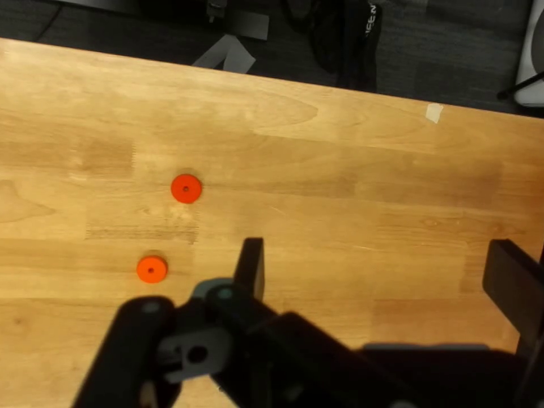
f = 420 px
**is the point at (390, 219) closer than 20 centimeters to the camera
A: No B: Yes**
A

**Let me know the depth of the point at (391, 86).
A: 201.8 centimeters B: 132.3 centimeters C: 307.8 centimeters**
B

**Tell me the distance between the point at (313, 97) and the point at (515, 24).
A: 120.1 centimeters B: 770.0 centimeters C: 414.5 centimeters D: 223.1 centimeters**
A

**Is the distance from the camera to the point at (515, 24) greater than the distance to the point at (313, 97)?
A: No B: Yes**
B

